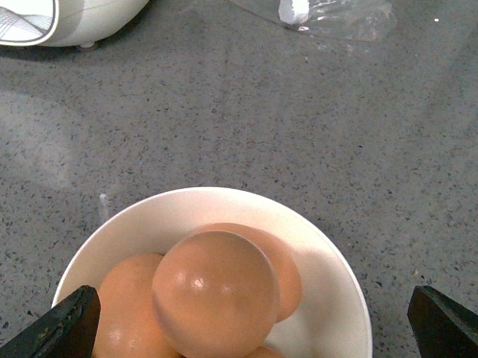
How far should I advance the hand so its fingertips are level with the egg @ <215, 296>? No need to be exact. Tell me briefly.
Around 7 millimeters to go.

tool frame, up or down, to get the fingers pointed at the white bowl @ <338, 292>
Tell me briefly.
The gripper should go down.

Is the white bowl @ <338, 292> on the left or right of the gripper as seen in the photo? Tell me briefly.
Right, judging by the image.

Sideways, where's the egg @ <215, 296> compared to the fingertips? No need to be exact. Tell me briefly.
Best guess: 8 millimeters left.

